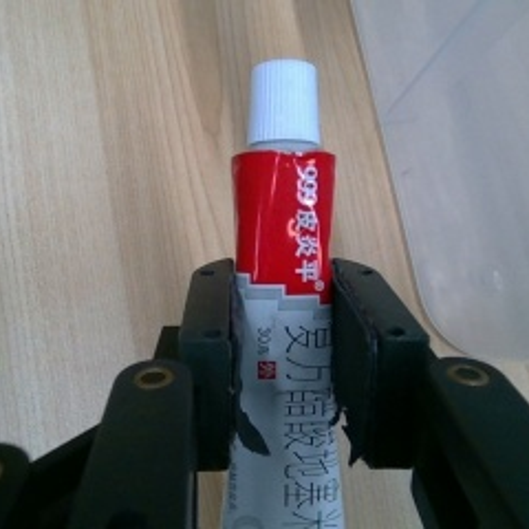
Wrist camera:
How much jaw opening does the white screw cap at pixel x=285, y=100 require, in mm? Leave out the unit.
12
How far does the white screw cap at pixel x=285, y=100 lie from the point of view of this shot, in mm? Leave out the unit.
85
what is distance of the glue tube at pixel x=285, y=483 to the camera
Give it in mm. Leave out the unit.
87
